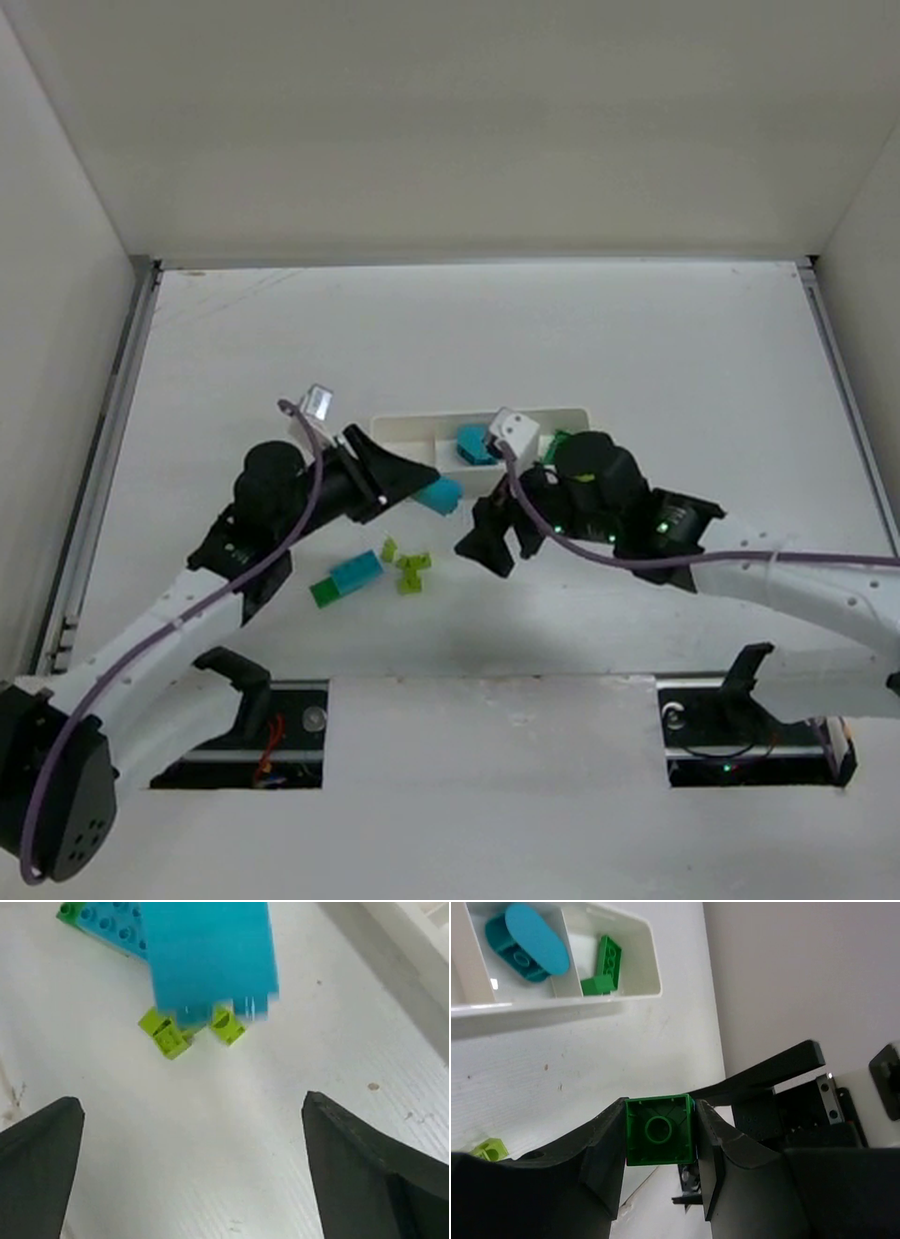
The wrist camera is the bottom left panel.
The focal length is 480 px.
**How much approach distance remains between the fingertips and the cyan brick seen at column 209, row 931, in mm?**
~15mm.

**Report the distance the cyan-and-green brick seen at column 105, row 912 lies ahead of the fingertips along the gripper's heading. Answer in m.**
~0.181m.

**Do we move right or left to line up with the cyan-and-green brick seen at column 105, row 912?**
Left.

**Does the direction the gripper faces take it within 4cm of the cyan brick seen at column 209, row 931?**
No.

